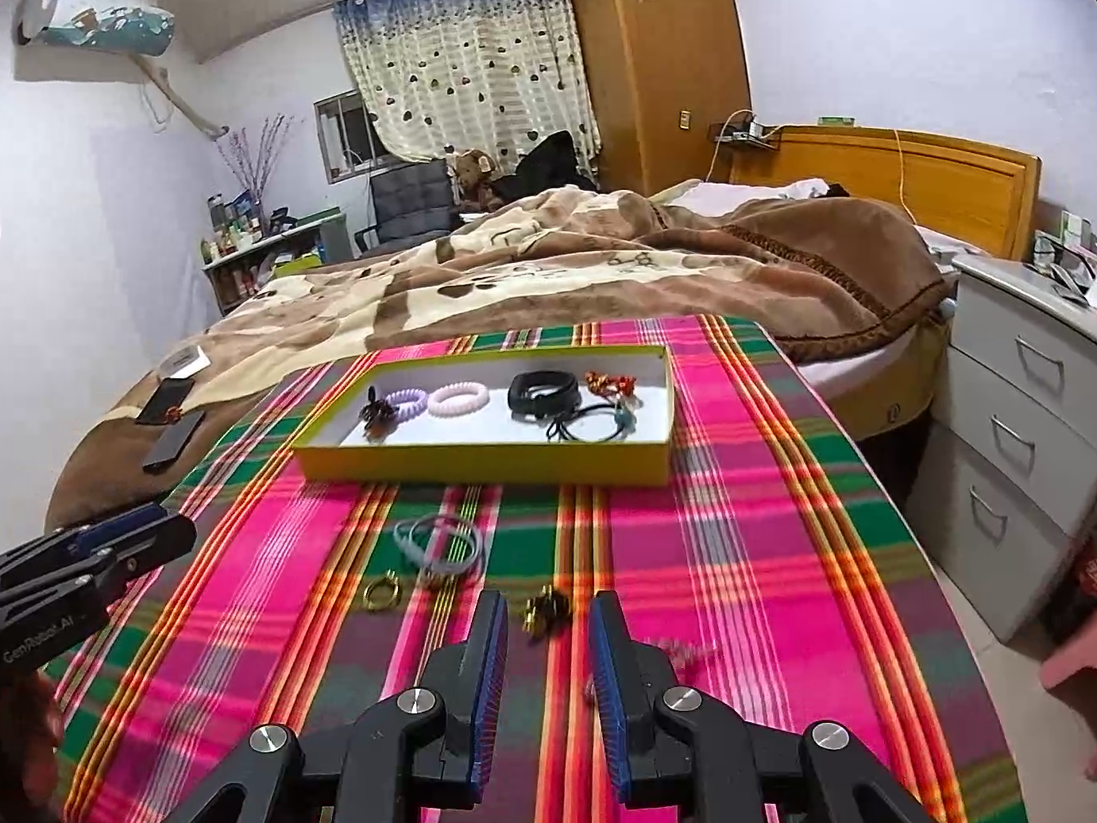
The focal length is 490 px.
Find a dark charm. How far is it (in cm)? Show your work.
Position in the image: (545, 608)
Endpoints: (523, 624), (568, 600)
Size in pixels = √((568 − 523)² + (624 − 600)²) = 51 px
Actual size ≈ 2.4 cm
Distance from the camera = focal length × actual size / size in pixels = 490 × 2.4 / 51 = 23.1 cm
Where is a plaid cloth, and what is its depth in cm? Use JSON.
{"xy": [747, 554], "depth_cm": 24.2}
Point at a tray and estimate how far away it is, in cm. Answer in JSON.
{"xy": [484, 459], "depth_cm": 30.9}
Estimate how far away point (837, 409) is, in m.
0.68
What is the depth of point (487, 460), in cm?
30.8
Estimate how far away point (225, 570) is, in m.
0.29
